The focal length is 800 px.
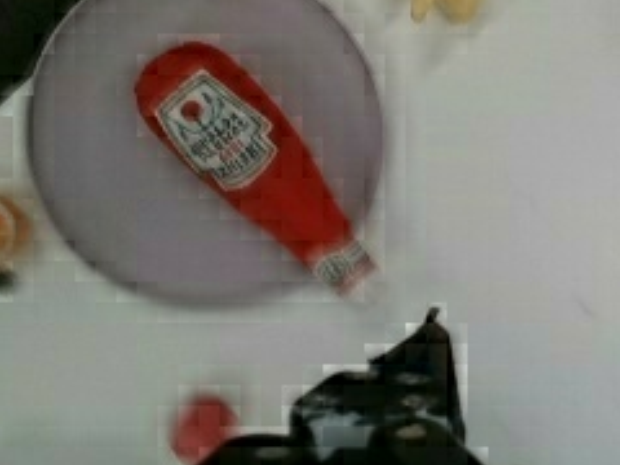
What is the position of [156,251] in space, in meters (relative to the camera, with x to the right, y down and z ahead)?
(-0.108, 0.013, 0.583)

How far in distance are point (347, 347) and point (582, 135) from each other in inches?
9.00

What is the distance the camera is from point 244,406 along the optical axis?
589mm

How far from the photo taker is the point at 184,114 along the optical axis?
0.532m

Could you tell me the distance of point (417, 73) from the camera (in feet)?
1.848

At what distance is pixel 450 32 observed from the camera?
560 mm

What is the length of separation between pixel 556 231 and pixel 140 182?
0.298m

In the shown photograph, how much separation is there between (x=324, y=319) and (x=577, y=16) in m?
0.284

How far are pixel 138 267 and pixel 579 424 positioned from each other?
33.6cm

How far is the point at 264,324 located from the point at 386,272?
0.311ft

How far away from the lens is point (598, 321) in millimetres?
559

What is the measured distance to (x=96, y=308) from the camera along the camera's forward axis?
1.944ft

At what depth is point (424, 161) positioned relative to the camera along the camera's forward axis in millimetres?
566

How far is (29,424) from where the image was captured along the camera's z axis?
603 millimetres

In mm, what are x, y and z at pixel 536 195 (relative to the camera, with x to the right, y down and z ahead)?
(162, -27, 559)

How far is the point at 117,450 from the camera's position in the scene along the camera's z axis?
599 mm

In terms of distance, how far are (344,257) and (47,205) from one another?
0.209 metres

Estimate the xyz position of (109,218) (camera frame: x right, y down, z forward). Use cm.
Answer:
(-13.9, -1.0, 58.2)
